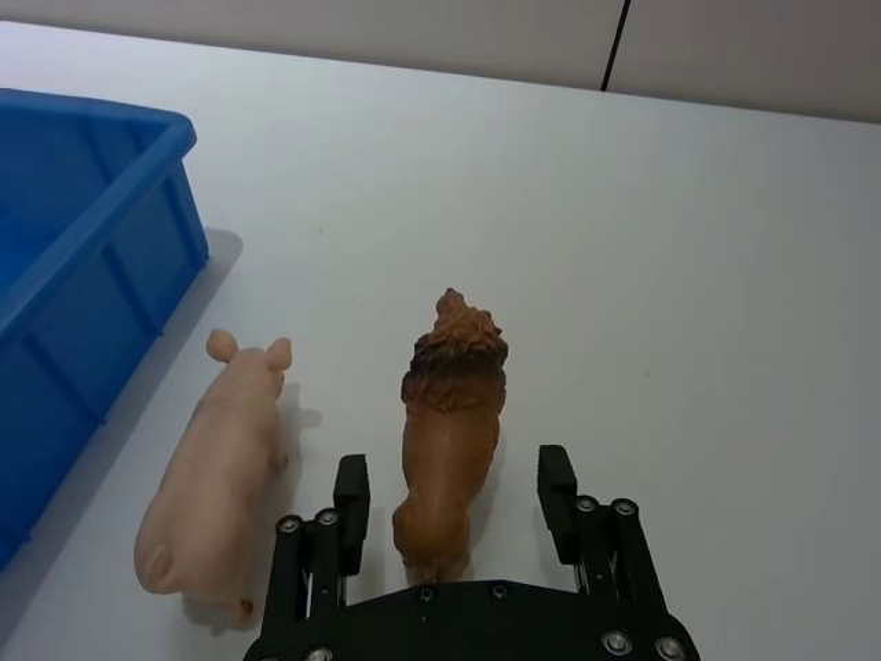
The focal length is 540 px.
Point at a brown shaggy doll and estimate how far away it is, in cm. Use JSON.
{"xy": [453, 415], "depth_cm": 16.4}
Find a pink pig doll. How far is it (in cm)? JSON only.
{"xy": [227, 470], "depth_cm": 16.0}
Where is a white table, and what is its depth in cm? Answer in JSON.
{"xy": [716, 276], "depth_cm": 30.0}
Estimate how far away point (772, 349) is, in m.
0.268
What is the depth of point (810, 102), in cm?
42.5
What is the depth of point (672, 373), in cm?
25.5
